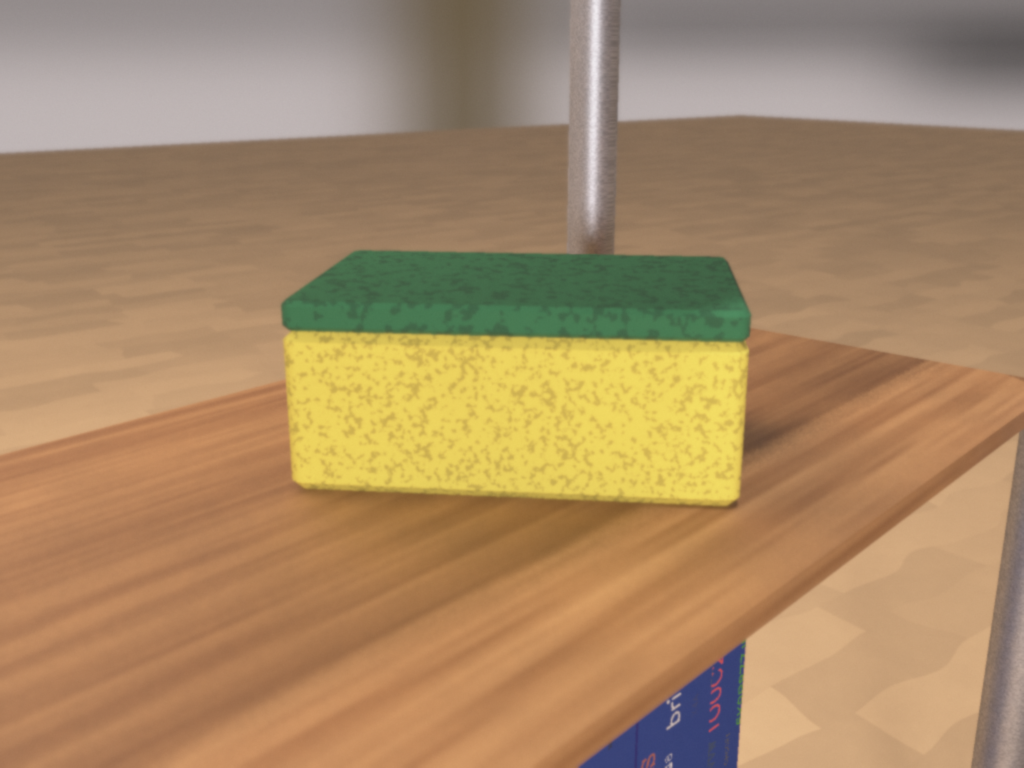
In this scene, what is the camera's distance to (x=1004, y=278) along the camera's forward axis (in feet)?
5.44

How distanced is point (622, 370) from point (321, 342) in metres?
0.06

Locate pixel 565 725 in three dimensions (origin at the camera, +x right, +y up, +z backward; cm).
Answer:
(0.7, -4.5, -14.2)

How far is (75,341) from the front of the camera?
1.30 meters

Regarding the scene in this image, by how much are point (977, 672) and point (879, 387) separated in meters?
0.39

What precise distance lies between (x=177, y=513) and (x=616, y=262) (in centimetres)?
10.9

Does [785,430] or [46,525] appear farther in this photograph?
[785,430]

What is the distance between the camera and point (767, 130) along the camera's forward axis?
4858 mm

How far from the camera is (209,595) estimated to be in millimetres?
176

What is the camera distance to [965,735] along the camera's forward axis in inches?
21.56

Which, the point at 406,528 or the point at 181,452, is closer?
the point at 406,528

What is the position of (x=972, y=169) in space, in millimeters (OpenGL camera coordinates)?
(1373, 640, -3214)

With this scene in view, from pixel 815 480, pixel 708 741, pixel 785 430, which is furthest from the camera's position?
pixel 708 741

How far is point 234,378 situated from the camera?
1.15m

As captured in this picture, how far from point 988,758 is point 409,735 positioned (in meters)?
0.24

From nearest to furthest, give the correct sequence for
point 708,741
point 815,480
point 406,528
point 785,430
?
point 406,528 < point 815,480 < point 785,430 < point 708,741

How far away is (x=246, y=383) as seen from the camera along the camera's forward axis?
44.72 inches

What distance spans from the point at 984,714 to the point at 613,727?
21.6cm

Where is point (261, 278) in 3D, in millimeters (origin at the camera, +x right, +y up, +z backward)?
(-388, 163, -1668)

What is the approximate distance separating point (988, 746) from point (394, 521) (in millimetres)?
212

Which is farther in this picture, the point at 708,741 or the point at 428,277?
the point at 708,741

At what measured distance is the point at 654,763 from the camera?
0.840 ft

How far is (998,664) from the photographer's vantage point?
1.011 feet
